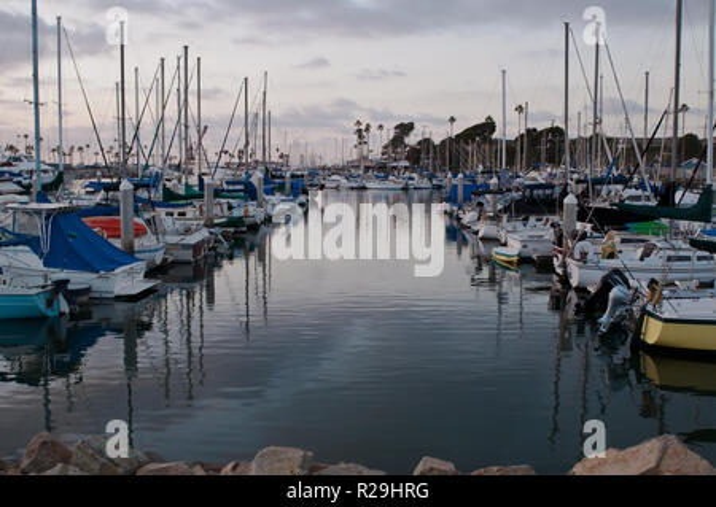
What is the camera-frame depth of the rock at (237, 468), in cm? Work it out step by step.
Edges: (221, 468), (250, 468)
Physical size across the line of sight ≈ 35.7 cm
Apparent size = 250 − 221 = 29 px
Focal length ≈ 760 px
Depth = focal length × physical size ÷ apparent size = 760 × 35.7 ÷ 29 = 935.6 cm
